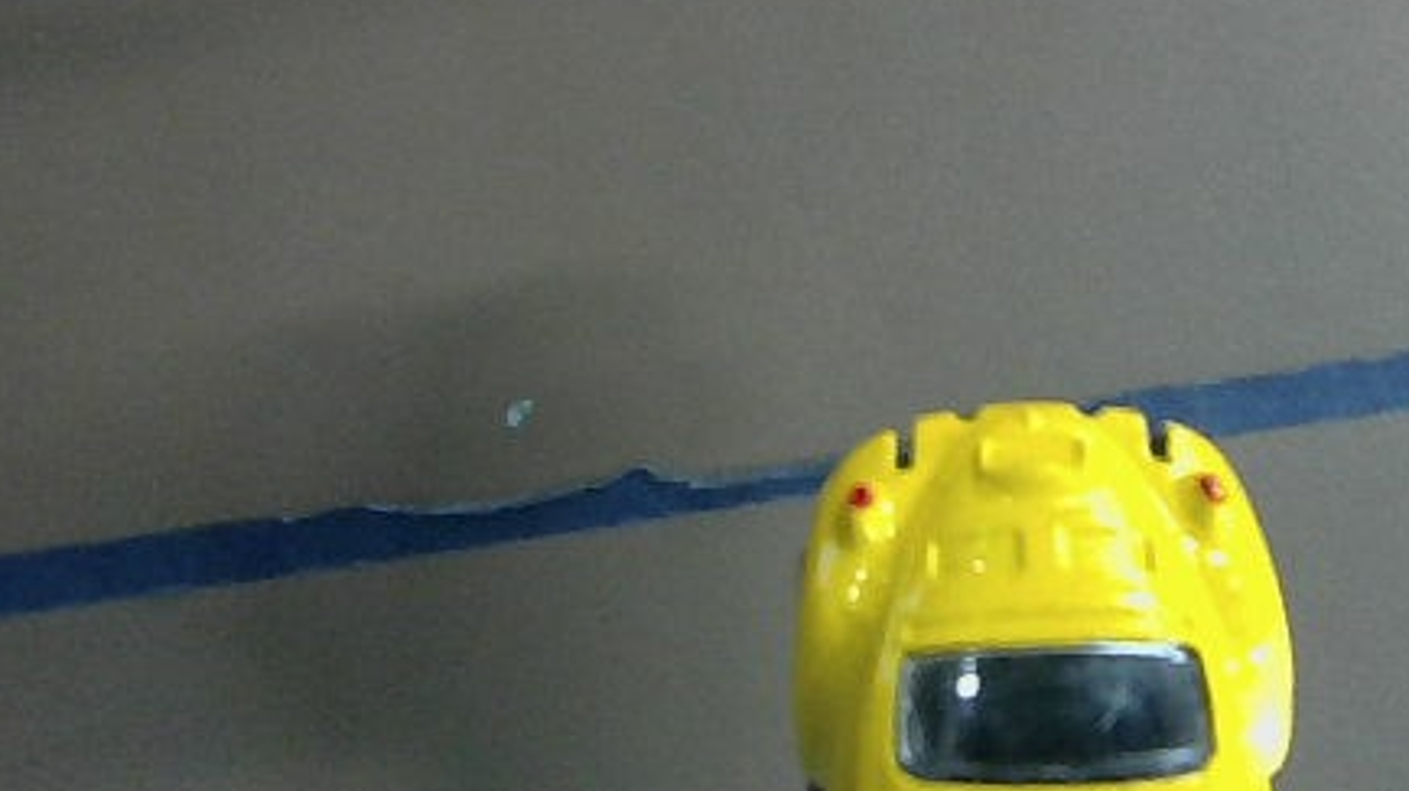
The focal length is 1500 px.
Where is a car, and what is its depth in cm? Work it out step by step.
Pixel: (1042, 662)
Endpoints: (795, 698), (1290, 698)
Size in pixels = 1290 - 795 = 495 px
Actual size ≈ 4.7 cm
Distance from the camera = focal length * actual size / size in pixels = 1500 * 4.7 / 495 = 14.2 cm
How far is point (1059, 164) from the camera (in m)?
0.26
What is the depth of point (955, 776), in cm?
13.1
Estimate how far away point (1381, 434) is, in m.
0.26
